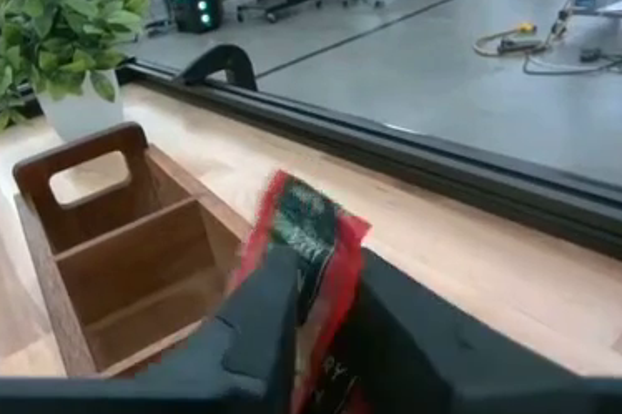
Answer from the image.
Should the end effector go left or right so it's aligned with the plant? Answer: left
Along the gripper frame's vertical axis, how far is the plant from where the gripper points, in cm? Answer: up 3 cm
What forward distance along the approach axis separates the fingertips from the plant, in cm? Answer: 33 cm
